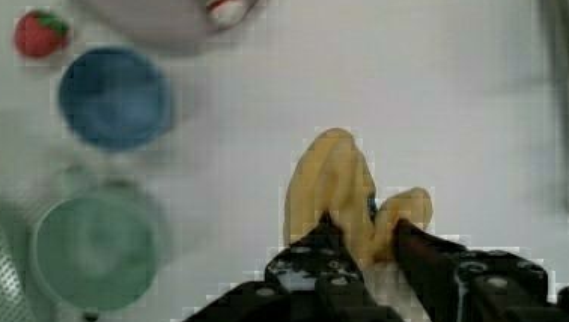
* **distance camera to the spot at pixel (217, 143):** 52.8 centimetres
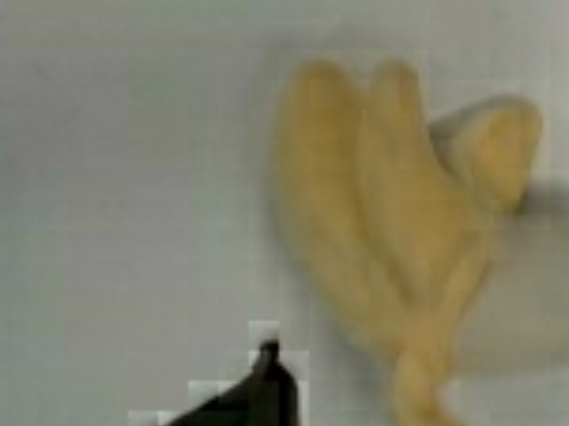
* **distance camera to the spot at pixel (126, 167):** 31.9 centimetres
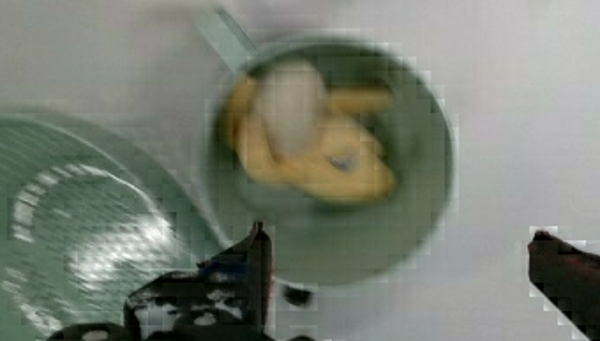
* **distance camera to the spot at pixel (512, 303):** 30.8 centimetres
